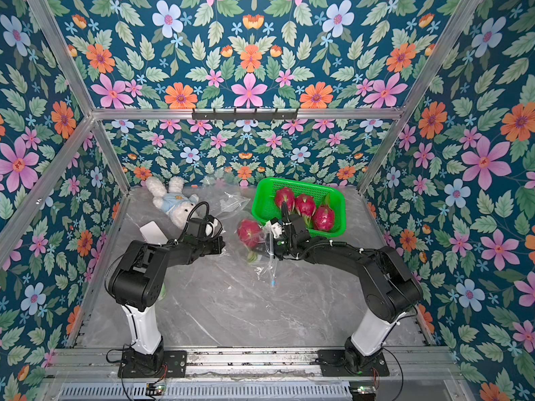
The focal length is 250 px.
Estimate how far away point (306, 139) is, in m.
1.05
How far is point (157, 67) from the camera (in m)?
0.82
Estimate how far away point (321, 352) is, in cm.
76.6
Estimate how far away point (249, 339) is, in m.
0.80
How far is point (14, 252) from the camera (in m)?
0.66
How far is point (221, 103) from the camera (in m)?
0.93
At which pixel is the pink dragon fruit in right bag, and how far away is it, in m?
(305, 204), 1.045 m
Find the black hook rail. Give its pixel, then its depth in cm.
(214, 115), 92.7 cm
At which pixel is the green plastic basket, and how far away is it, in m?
(264, 206), 1.140 m
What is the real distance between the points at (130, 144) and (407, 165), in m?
1.13
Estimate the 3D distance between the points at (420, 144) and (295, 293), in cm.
70.0
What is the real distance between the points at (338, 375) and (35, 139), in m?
1.12
